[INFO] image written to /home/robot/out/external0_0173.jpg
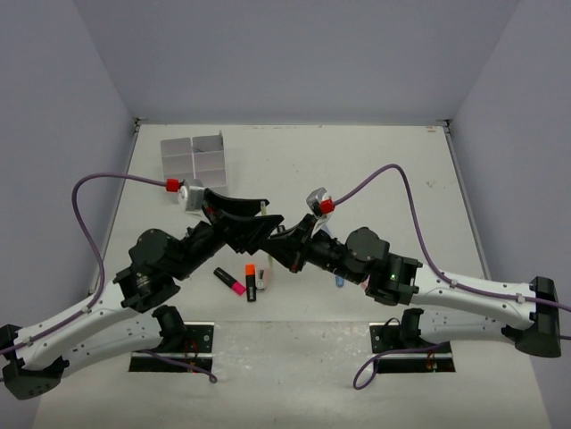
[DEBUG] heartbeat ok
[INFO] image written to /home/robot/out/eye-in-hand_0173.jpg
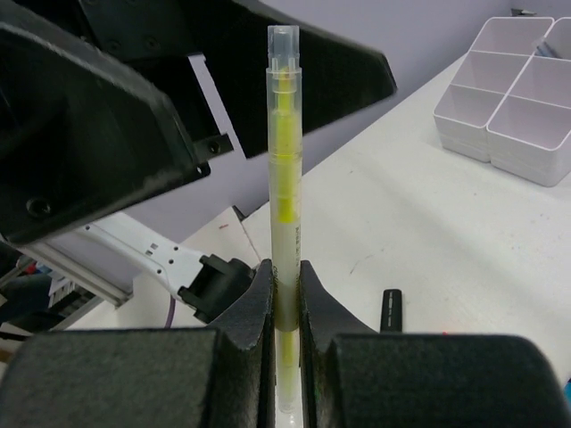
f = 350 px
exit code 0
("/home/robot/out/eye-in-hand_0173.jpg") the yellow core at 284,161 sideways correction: Left by 1 mm.
